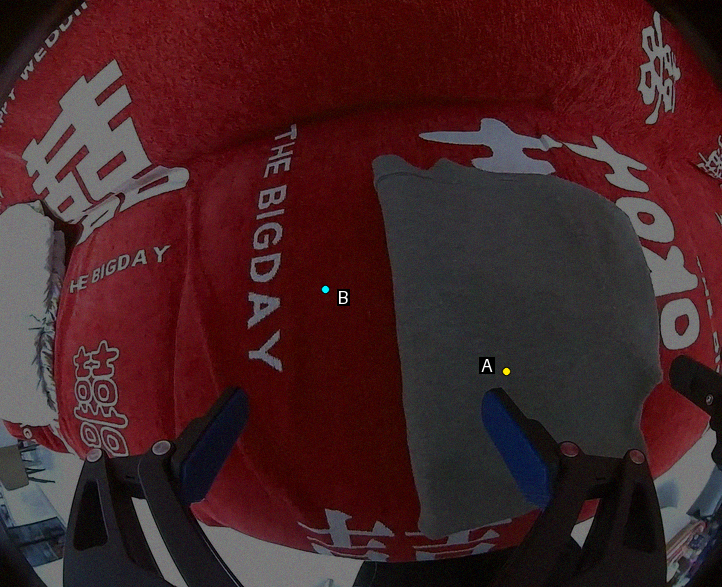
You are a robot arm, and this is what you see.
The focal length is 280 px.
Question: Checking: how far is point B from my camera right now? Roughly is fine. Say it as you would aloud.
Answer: Nine inches

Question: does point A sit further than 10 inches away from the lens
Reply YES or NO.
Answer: NO

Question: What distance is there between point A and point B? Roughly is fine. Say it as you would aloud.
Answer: Six inches

